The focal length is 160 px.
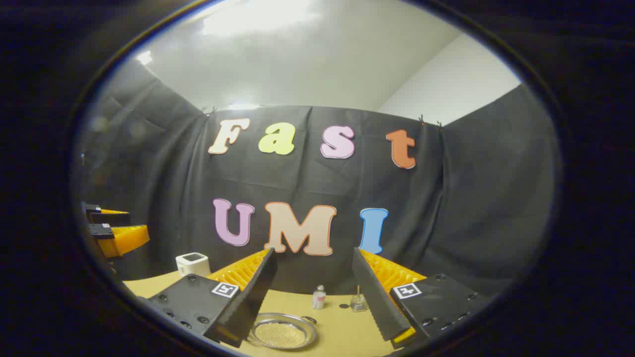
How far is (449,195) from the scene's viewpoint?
0.761 m

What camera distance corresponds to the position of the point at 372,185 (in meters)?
0.856

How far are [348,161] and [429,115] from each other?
1303mm

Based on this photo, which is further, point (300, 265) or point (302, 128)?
point (302, 128)

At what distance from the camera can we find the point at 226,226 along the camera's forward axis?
777 mm

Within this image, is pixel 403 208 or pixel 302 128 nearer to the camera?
pixel 403 208

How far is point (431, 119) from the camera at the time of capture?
1239 mm

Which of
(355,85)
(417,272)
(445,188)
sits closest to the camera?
(417,272)

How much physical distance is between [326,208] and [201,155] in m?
0.845

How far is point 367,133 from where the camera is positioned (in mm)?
937

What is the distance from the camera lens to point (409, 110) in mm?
1628

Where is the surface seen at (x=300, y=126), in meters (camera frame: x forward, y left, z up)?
(0.943, 0.113, 0.401)

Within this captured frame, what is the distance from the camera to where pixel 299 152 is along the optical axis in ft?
2.949

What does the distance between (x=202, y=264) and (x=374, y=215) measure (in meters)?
1.067

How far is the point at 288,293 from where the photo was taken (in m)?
0.735

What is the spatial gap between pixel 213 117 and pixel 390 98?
2.635 meters

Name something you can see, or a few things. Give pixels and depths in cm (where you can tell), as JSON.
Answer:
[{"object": "small bottle", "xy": [319, 297], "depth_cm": 56.8}, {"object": "white box", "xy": [192, 264]}, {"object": "little glass holder", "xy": [357, 302]}, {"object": "pot", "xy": [283, 335]}]

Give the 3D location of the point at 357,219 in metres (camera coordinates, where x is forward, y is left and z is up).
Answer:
(0.814, -0.209, -0.228)
